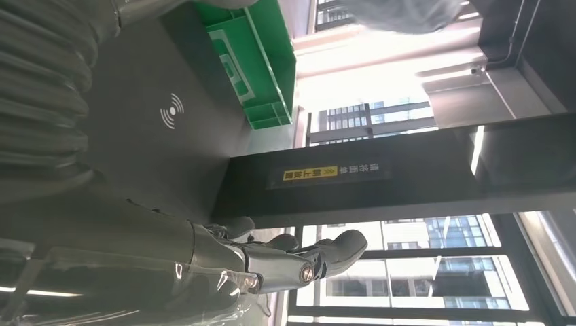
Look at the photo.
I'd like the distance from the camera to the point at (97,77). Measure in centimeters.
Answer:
roughly 31.1 centimeters
